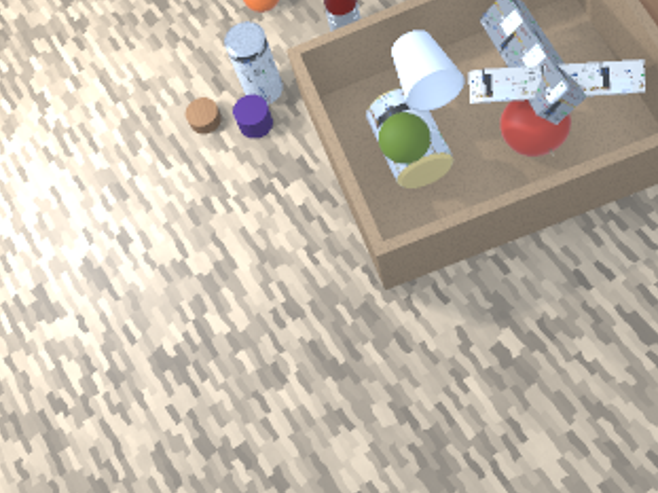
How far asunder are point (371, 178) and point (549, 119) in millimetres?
236

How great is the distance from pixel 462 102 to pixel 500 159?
9.5 cm

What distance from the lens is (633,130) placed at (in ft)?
3.934

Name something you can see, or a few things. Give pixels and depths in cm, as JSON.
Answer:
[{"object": "bottle", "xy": [339, 1], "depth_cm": 121.3}, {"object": "can", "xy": [252, 60], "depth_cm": 117.5}, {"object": "box", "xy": [532, 51], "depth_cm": 112.2}]

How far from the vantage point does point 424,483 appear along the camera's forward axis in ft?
3.562

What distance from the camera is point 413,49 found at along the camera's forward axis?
1.143 metres

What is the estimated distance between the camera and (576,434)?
108.5 centimetres

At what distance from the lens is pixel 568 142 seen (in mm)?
1204

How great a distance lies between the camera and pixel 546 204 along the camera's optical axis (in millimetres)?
1101

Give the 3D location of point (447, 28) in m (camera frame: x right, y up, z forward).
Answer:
(0.155, 0.286, 1.240)

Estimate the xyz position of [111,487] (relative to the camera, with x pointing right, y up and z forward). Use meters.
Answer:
(-0.260, -0.286, 1.126)

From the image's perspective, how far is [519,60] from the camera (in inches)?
44.66

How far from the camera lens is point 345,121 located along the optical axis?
1256mm
